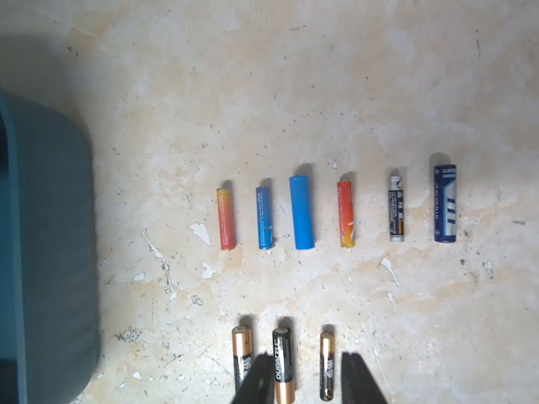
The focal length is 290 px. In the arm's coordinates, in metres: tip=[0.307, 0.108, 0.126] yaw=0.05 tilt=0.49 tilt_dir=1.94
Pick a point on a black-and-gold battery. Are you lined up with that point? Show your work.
Black-and-gold battery: at (282, 334)
Going straight down, the gripper lands at: (322, 281)
Offset right in the picture ≈ -0.029 m
Offset up in the picture ≈ -0.034 m
Picture right, in the arm's axes = (cos(yaw), sin(yaw)) = (cos(0.05), sin(0.05)) = (0.999, 0.050)
Picture up, in the arm's axes = (-sin(yaw), cos(yaw)) = (-0.050, 0.999)
Move = offset right · picture right + offset up · picture up = -0.029 · (0.999, 0.050) + (-0.034) · (-0.050, 0.999) = (-0.027, -0.035) m
Goal = tip + move = (0.307, 0.108) + (-0.027, -0.035) = (0.280, 0.073) m
Distance to move = √((-0.027)² + (-0.035)²) = 0.044 m
Lined up (within 0.02 m)? 0.044 ≥ 0.02, so no
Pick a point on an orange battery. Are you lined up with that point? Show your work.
Orange battery: at (344, 185)
Going straight down, the gripper lands at: (322, 281)
Offset right in the picture ≈ 0.015 m
Offset up in the picture ≈ 0.065 m
Picture right, in the arm's axes = (cos(yaw), sin(yaw)) = (cos(0.05), sin(0.05)) = (0.999, 0.050)
Picture up, in the arm's axes = (-sin(yaw), cos(yaw)) = (-0.050, 0.999)
Move = offset right · picture right + offset up · picture up = 0.015 · (0.999, 0.050) + 0.065 · (-0.050, 0.999) = (0.012, 0.066) m
Goal = tip + move = (0.307, 0.108) + (0.012, 0.066) = (0.319, 0.174) m
Distance to move = √(0.012² + 0.066²) = 0.067 m
Lined up (within 0.02 m)? 0.067 ≥ 0.02, so no
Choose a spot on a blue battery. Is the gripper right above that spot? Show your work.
Blue battery: at (299, 182)
Going straight down, the gripper lands at: (322, 281)
Offset right in the picture ≈ -0.016 m
Offset up in the picture ≈ 0.067 m
Picture right, in the arm's axes = (cos(yaw), sin(yaw)) = (cos(0.05), sin(0.05)) = (0.999, 0.050)
Picture up, in the arm's axes = (-sin(yaw), cos(yaw)) = (-0.050, 0.999)
Move = offset right · picture right + offset up · picture up = -0.016 · (0.999, 0.050) + 0.067 · (-0.050, 0.999) = (-0.019, 0.066) m
Goal = tip + move = (0.307, 0.108) + (-0.019, 0.066) = (0.288, 0.174) m
Distance to move = √((-0.019)² + 0.066²) = 0.069 m
Lined up (within 0.02 m)? 0.069 ≥ 0.02, so no
